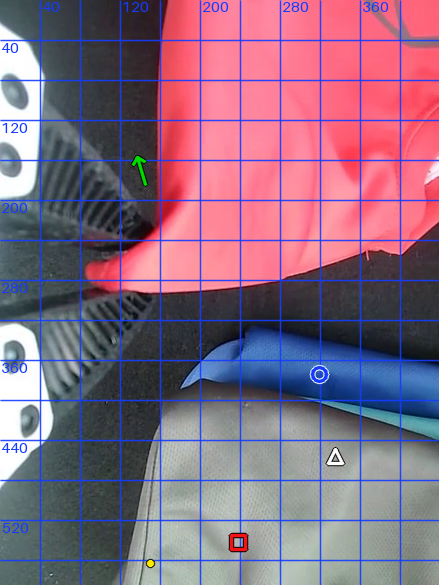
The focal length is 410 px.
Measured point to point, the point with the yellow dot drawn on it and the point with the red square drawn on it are 1.4 in apart.
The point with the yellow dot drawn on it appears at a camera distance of 6.4 in.
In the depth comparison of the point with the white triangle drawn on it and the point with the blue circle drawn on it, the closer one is the point with the white triangle drawn on it.
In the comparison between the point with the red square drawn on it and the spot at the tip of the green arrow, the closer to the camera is the point with the red square drawn on it.
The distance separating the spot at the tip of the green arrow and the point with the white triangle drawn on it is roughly 6.4 in.
